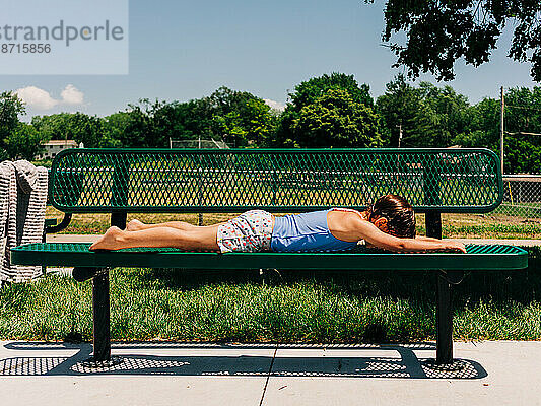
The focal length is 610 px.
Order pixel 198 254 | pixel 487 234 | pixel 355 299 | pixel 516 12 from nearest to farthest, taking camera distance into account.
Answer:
pixel 198 254
pixel 355 299
pixel 516 12
pixel 487 234

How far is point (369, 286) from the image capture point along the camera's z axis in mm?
5915

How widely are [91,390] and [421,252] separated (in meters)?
1.94

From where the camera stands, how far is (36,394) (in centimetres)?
326

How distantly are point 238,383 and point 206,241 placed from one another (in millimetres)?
825

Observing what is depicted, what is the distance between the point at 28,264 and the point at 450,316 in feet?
7.97

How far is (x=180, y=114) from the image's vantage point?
2847 inches

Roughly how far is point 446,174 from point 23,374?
2.97 meters

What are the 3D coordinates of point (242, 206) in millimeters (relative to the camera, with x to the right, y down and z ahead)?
(-196, 25, 4179)

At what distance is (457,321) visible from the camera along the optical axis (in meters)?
4.56

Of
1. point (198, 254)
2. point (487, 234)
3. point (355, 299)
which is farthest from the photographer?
point (487, 234)

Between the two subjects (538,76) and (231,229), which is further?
(538,76)

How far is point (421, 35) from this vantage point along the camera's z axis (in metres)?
7.83

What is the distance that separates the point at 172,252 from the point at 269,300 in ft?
6.17

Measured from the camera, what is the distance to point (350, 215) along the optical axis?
3.45m

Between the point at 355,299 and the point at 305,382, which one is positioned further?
the point at 355,299

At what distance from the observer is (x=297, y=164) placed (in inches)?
171

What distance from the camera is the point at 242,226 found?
137 inches

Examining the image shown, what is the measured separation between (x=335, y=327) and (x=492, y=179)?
4.88ft

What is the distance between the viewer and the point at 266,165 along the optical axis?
4.32 m

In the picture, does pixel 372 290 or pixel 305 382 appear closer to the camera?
pixel 305 382

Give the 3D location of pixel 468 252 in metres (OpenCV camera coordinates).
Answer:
(1.12, 0.28, 3.41)

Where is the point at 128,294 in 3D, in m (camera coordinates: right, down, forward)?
(-1.28, 0.83, 5.47)
